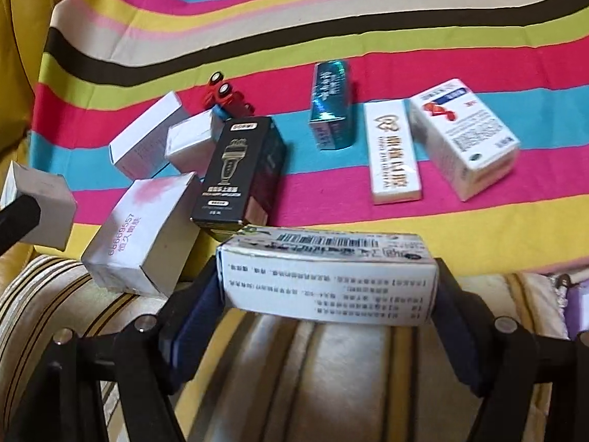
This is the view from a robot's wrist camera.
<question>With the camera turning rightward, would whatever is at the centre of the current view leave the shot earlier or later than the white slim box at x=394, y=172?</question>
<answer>Earlier</answer>
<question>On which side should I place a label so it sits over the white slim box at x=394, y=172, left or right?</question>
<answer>Right</answer>
